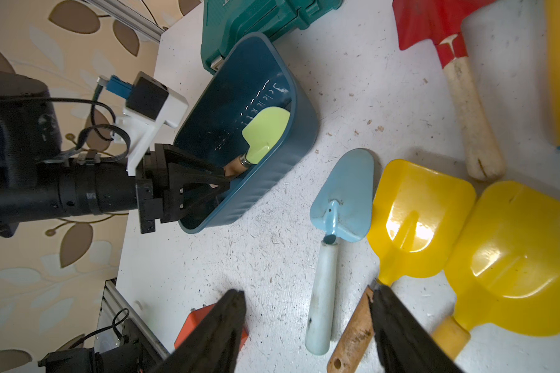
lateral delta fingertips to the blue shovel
37 millimetres to the right

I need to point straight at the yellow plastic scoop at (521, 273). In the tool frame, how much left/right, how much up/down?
143 millimetres to the right, 24 millimetres down

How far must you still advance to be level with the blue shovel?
109 millimetres

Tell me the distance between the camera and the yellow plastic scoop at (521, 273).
138 millimetres

